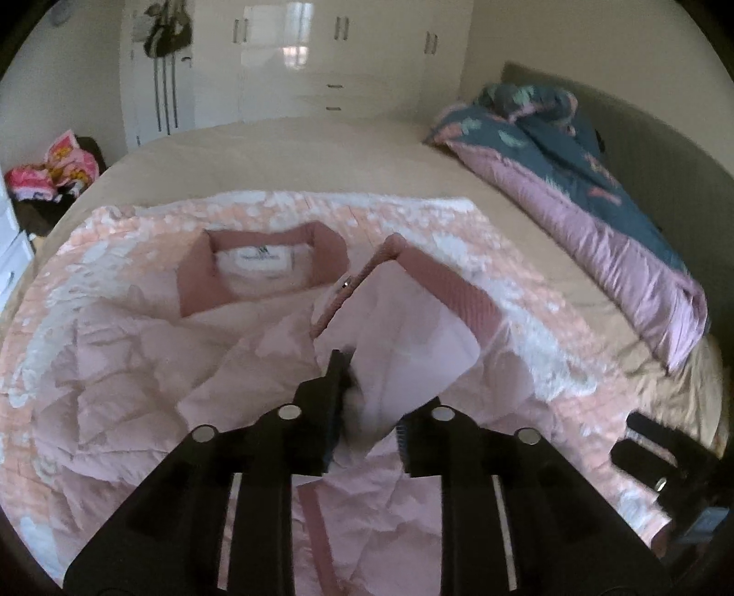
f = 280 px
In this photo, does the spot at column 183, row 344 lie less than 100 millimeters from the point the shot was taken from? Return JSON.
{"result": false}
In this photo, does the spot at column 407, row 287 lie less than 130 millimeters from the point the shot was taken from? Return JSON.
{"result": true}
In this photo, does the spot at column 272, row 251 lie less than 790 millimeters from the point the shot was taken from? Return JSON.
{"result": true}
